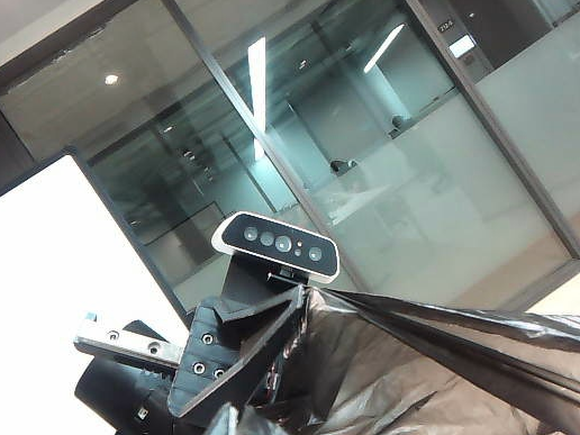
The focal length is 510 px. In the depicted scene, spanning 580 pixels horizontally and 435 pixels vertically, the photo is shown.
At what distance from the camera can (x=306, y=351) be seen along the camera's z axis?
0.199 m

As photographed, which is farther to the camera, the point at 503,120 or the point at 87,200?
the point at 503,120

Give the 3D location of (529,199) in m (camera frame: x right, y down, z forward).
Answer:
(1.365, -0.103, 2.942)

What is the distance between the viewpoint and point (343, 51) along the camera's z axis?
3207 millimetres

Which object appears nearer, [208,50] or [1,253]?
[1,253]

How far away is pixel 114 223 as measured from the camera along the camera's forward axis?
100.4 centimetres

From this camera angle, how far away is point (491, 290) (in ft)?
9.638

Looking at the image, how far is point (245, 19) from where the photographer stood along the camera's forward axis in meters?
3.167

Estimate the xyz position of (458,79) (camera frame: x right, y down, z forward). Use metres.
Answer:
(0.950, -0.783, 2.907)

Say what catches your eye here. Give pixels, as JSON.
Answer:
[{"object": "black garbage bag", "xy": [445, 381]}]

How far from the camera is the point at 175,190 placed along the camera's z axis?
3324mm

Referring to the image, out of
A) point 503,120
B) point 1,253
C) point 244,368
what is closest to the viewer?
point 244,368

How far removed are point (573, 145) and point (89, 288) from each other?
2.824m

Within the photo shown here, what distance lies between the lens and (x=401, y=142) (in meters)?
2.898

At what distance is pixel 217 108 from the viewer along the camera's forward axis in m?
3.301

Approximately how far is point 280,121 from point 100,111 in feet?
3.644

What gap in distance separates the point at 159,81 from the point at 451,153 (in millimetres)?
1800

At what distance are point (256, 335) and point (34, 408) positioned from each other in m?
0.904
